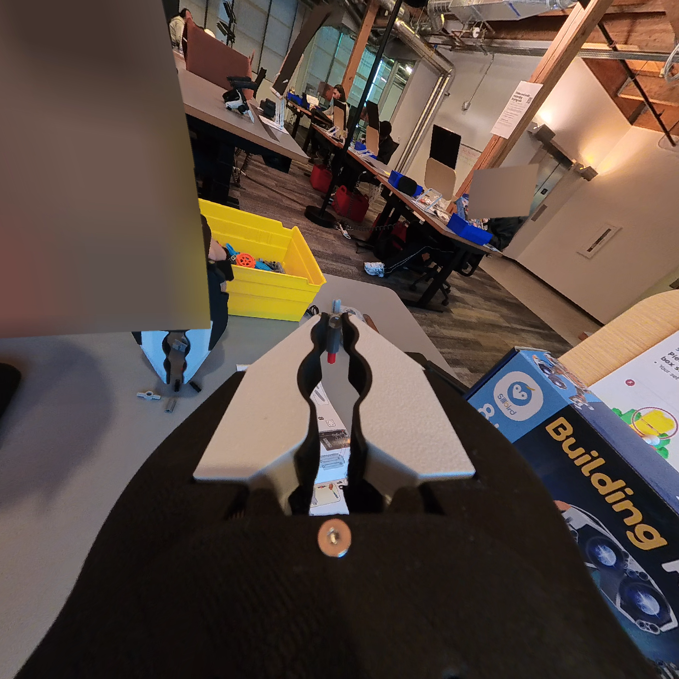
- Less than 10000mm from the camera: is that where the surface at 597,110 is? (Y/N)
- Y.
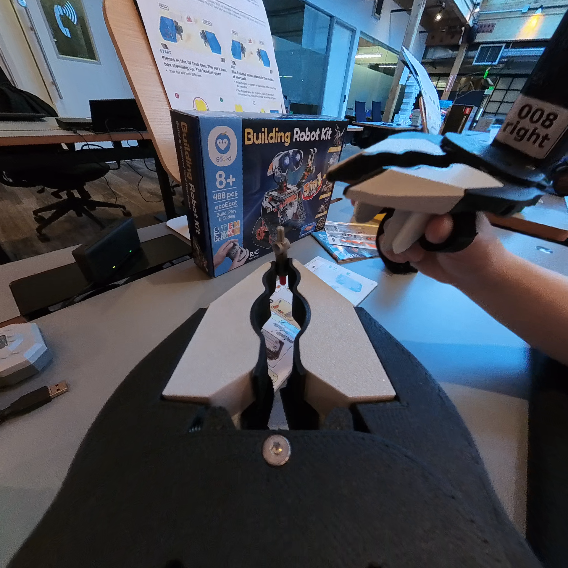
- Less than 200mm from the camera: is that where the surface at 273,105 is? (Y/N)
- N.
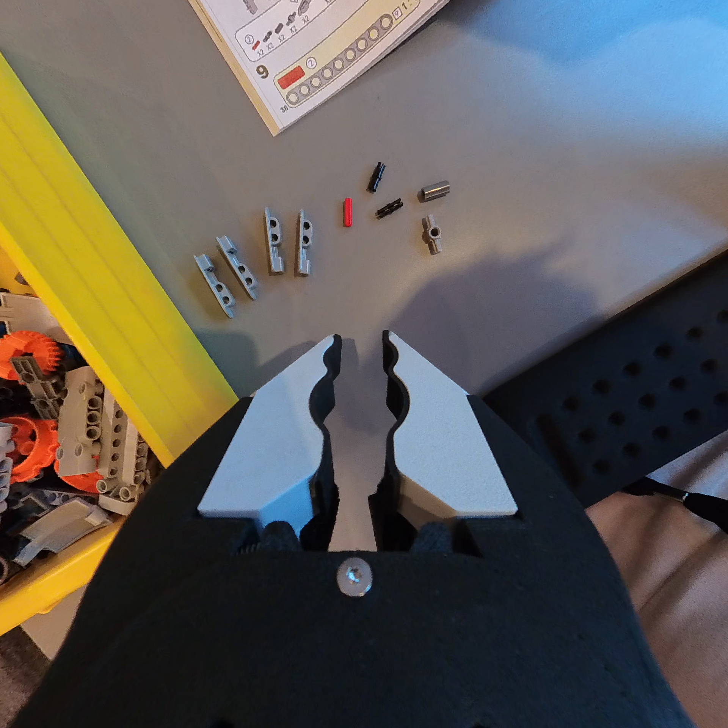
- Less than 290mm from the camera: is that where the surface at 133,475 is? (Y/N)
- Y.
